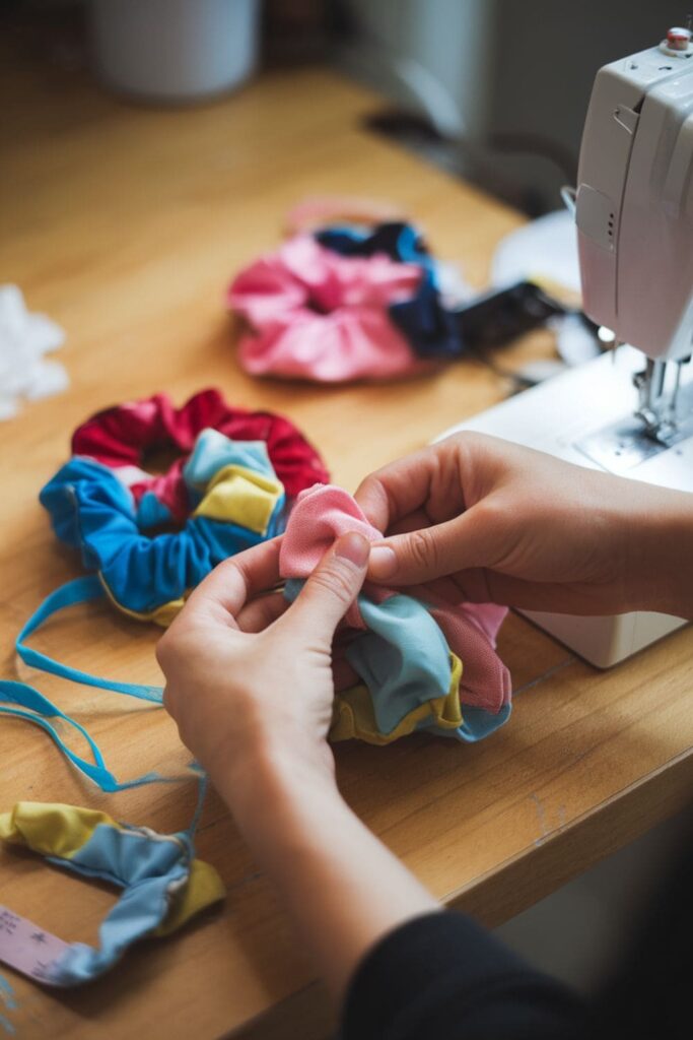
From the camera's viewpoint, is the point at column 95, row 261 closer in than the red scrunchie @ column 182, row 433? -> No.
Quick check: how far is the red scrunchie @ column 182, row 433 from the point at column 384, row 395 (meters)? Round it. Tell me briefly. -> They're about 0.11 m apart.
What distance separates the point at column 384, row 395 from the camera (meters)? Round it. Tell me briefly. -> 0.87 m.
